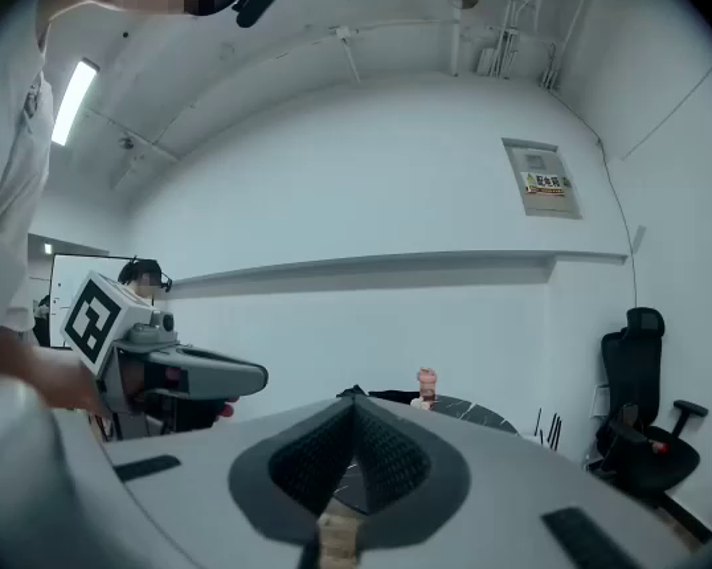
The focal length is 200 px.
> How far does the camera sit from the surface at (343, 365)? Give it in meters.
Approximately 1.120 m
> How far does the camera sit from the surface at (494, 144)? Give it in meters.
Approximately 0.944 m
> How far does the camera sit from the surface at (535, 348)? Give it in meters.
Approximately 0.870 m
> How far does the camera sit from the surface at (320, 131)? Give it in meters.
Approximately 1.237 m
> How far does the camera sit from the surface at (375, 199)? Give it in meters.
Approximately 1.058 m
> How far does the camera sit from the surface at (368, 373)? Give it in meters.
Approximately 1.076 m
